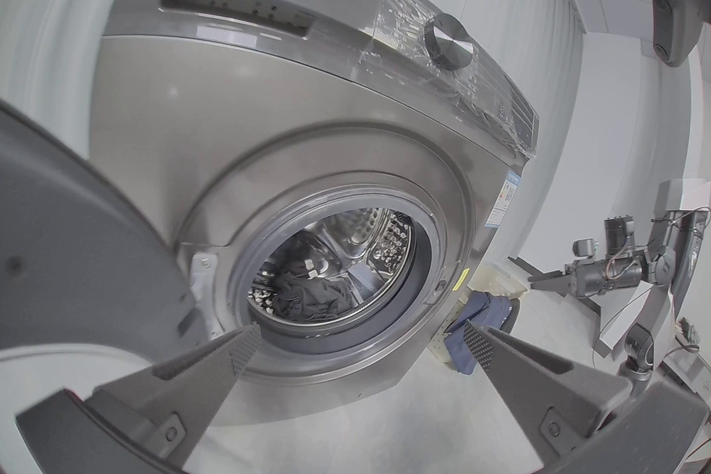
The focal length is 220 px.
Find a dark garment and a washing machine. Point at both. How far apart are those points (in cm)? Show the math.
Dark garment: at (303, 299), depth ≈ 46.9 cm
Washing machine: at (317, 137), depth ≈ 17.6 cm
Gap across the image ≈ 27.0 cm
Depth gap = 46.9 − 17.6 = 29.3 cm
Distance = √(gap across the image² + depth gap²) = √(27.0² + 29.3²) = 39.8 cm
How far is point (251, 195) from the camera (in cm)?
17.7
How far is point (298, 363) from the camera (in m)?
0.307
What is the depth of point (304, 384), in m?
0.338
